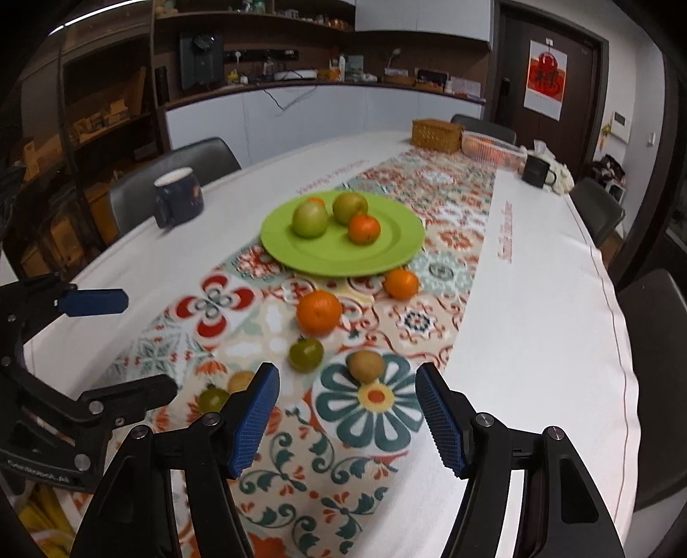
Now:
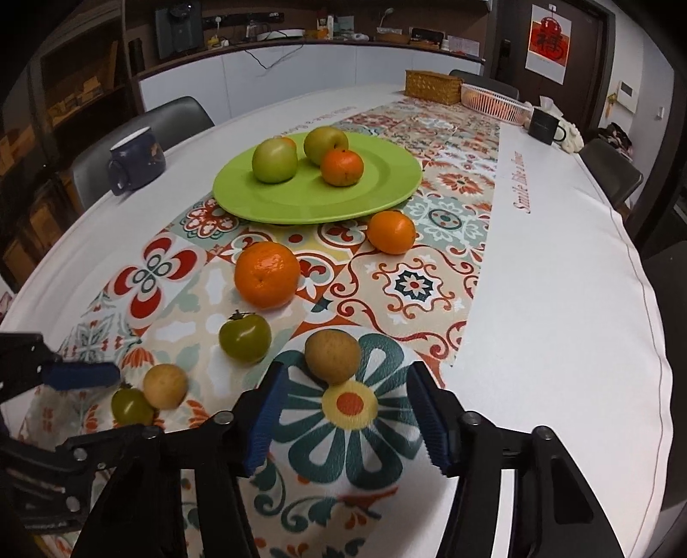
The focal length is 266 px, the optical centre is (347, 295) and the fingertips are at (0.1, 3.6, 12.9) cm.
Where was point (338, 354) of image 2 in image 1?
[371, 363]
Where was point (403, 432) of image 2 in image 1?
[411, 414]
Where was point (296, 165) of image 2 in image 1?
[326, 222]
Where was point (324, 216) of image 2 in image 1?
[354, 270]
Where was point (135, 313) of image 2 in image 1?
[202, 334]
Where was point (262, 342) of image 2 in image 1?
[320, 357]
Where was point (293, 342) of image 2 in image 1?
[336, 358]
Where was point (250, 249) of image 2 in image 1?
[309, 294]
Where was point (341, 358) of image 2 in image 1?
[373, 366]
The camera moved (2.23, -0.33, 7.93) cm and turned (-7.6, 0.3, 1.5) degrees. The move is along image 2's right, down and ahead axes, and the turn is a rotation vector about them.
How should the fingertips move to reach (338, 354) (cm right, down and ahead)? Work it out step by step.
In image 1: (371, 363)
Lens distortion: small
Without the rotation = (371, 363) rotated by (7.6, -0.3, -1.5) degrees = (370, 326)
Disparity in x = 370 − 338 = 32 px
Pixels from centre = 370 − 347 = 23 px
Depth = (focal length × move right − pixels from centre × move ahead) ÷ disparity = (266 × 2.23 − 23 × 7.93) ÷ 32 = (593.18 − 182.39) ÷ 32 = 410.79 ÷ 32 = 12.8 cm
Right of the camera = (x − centre x) × depth ÷ focal length = (338 − 347) × 12.8 ÷ 266 = -0.4 cm
Down from the camera = (y − centre y) × depth ÷ focal length = (354 − 295) × 12.8 ÷ 266 = 2.8 cm
Offset = (right, down, depth) − fingertips = (-0.4, 2.8, 12.8) − (0.1, 3.6, 12.9) = (-0.5, -0.8, -0.1) cm
Between the fingers? yes
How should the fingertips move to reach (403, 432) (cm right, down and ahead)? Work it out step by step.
In image 1: (411, 414)
Lens distortion: large, but it mostly cancels out here
Without the rotation = (411, 414) rotated by (7.6, -0.3, -1.5) degrees = (409, 372)
Disparity in y = 372 − 432 = -60 px
Pixels from centre = 372 − 295 = 77 px
Depth = (focal length × move down − pixels from centre × move ahead) ÷ disparity = (266 × (-0.33) − 77 × 7.93) ÷ (-60) = (-87.78 − 610.61) ÷ (-60) = -698.39 ÷ (-60) = 11.6 cm
Right of the camera ≈ 2.8 cm
Down from the camera ≈ 6.7 cm
Offset = (right, down, depth) − fingertips = (2.8, 6.7, 11.6) − (0.1, 3.6, 12.9) = (2.7, 3.1, -1.3) cm
Between the fingers? no
